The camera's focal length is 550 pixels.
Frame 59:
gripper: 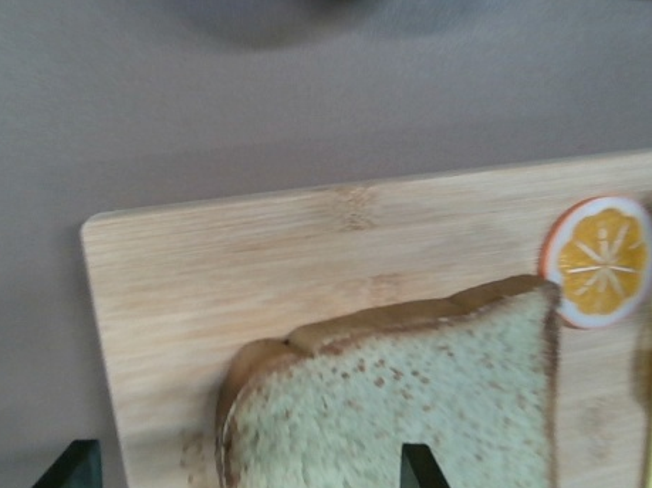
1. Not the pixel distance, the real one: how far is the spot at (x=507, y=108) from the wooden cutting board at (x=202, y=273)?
about 14.4 centimetres
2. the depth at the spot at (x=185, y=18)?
about 19.6 centimetres
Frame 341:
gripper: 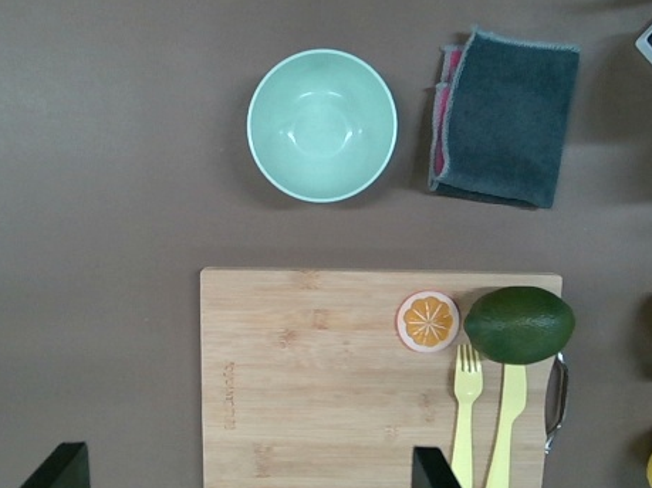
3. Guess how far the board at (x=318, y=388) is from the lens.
about 51.3 centimetres
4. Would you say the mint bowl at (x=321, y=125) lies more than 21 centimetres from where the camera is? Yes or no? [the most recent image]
yes
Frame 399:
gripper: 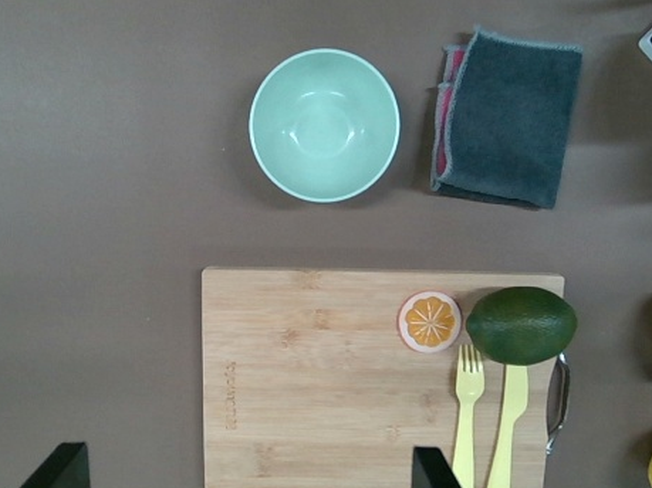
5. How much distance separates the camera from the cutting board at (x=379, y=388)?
about 51.5 centimetres
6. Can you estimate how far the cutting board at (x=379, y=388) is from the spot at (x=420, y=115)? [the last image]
about 25.2 centimetres
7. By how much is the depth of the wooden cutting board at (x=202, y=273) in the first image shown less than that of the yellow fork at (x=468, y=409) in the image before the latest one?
31.8 centimetres
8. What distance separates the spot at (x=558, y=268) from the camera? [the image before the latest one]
about 52.1 centimetres
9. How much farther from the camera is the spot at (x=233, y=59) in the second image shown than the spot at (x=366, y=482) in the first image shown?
26.8 centimetres
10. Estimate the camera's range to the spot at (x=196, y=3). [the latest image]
about 47.8 centimetres
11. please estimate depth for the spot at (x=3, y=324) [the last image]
about 50.5 centimetres
